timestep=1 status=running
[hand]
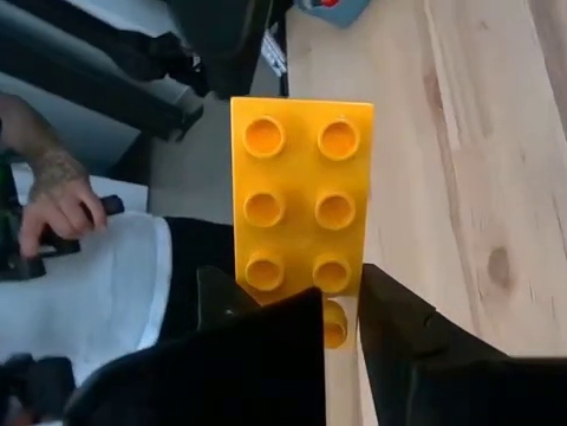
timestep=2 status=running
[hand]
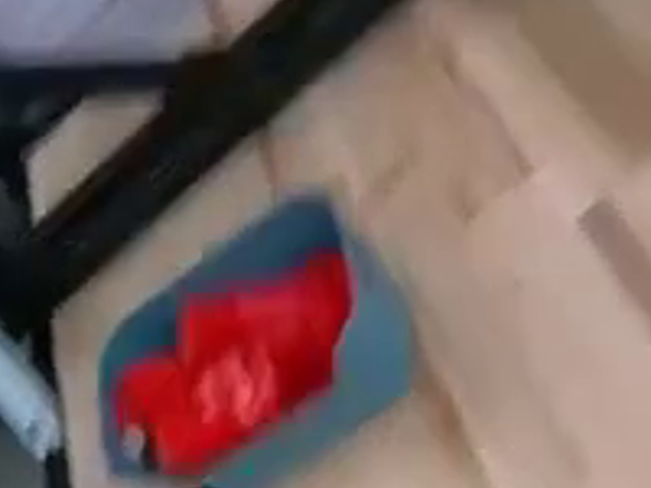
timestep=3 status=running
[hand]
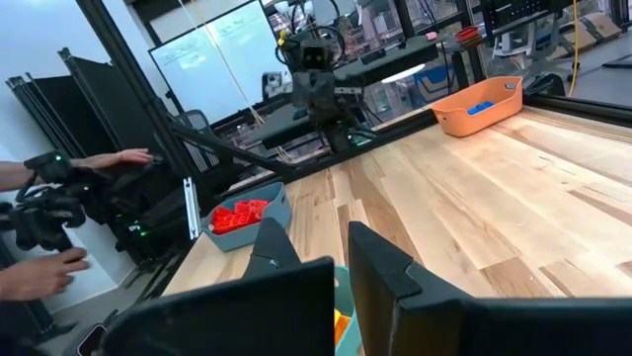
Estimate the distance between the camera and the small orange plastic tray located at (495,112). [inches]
About 23.1 inches
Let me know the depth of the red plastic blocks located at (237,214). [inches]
About 22.9 inches
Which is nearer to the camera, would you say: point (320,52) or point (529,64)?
Point (320,52)
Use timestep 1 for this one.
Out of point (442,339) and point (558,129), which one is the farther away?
Point (558,129)
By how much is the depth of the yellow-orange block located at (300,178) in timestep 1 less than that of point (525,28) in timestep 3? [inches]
106.5 inches
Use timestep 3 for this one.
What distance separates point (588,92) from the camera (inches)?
About 99.0 inches
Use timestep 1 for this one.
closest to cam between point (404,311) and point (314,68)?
Point (404,311)
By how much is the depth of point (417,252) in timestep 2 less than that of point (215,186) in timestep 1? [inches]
85.3 inches
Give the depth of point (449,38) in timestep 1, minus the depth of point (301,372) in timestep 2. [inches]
-5.1 inches
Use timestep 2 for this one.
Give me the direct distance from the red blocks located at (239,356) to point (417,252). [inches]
About 4.1 inches
